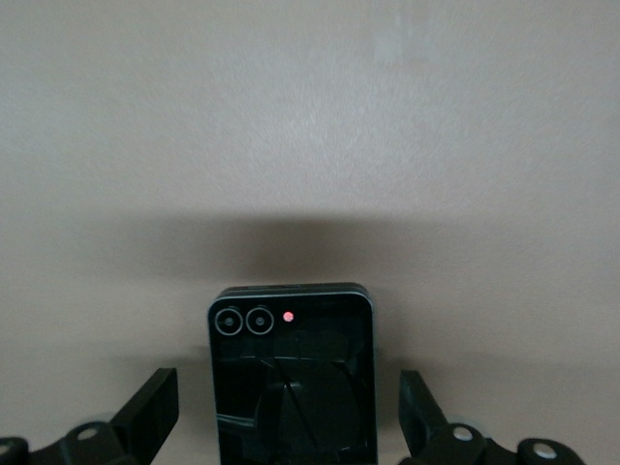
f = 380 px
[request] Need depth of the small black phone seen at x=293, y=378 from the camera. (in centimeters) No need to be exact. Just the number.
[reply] 14
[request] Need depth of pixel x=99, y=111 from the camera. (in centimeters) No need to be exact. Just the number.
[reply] 16
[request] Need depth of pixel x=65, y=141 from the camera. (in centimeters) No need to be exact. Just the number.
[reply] 16
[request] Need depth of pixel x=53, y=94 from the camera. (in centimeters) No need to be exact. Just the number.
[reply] 16
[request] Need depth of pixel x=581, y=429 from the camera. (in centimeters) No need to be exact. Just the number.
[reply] 18
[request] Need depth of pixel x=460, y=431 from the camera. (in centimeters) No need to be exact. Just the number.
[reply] 10
